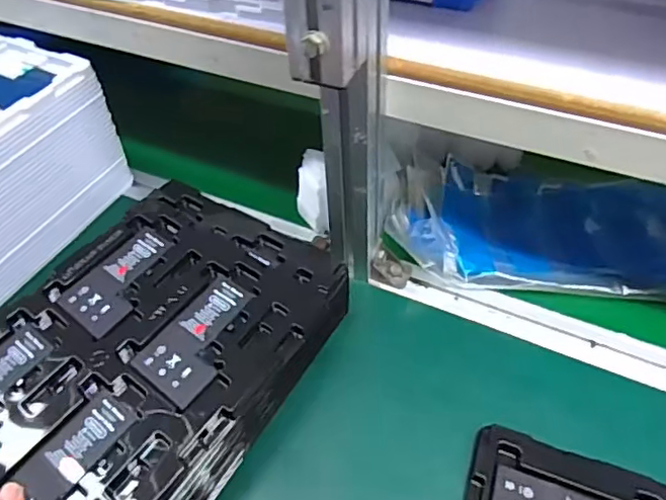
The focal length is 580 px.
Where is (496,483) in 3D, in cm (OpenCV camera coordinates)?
(11.6, 16.5, 45.2)

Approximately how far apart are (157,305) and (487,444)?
10.97 inches

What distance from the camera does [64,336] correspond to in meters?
0.461

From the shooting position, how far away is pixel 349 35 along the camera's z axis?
348 millimetres

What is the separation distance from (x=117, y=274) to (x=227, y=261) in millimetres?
97

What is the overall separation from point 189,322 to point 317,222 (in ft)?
0.627

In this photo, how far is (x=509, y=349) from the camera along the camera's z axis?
547 millimetres

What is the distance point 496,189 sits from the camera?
625 millimetres

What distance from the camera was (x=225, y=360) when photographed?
0.447 meters

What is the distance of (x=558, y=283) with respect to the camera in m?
0.556

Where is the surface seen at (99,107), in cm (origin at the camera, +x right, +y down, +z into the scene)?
(-24.9, -15.2, 58.3)

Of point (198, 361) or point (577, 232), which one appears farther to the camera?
point (577, 232)

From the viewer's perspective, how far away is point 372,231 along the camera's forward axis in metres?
0.535

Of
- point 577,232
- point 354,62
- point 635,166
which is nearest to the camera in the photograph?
point 354,62

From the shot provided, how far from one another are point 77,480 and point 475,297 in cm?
37.0

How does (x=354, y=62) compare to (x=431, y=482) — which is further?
(x=431, y=482)

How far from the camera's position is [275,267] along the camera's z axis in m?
0.508

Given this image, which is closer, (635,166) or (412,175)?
(635,166)

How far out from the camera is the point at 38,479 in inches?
15.64

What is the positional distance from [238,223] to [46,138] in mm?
210

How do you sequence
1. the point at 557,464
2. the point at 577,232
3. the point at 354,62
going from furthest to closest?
the point at 577,232 → the point at 557,464 → the point at 354,62

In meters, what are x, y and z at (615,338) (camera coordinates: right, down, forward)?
(0.248, 0.074, 0.543)

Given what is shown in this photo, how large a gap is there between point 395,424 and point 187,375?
0.188m
